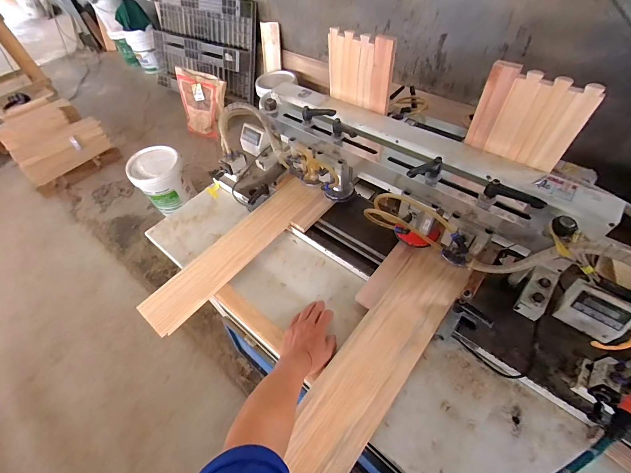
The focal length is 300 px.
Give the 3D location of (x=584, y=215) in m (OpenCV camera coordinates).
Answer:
(0.477, -0.037, 0.531)

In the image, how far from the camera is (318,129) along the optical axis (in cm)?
69.9

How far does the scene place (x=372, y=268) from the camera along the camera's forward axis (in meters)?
0.68

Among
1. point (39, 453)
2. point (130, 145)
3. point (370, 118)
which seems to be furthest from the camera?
point (130, 145)

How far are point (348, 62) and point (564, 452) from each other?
2.717 ft

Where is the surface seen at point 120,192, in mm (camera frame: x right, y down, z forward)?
(-1367, -311, 2098)

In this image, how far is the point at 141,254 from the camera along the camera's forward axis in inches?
71.33

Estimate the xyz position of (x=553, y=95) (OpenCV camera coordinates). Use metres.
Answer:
(0.371, -0.221, 0.466)

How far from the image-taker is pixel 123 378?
133.8 cm

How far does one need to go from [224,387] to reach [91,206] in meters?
1.56

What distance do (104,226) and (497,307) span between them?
86.00 inches

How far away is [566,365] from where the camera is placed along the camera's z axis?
54.1 centimetres

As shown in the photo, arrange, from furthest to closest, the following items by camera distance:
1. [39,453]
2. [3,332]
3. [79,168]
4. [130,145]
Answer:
[130,145]
[79,168]
[3,332]
[39,453]

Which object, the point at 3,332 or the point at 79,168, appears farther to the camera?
the point at 79,168

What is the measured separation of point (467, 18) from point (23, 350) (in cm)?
272.1

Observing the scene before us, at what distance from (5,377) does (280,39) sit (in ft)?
8.30

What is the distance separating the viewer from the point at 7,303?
1640 mm

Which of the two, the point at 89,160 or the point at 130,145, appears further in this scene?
the point at 130,145

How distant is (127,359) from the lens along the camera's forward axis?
1.37 meters

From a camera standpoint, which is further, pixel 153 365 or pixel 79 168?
pixel 79 168

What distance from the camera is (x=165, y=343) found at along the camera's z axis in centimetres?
139.3

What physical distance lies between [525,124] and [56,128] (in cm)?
268.8

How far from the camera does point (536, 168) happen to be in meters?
0.56
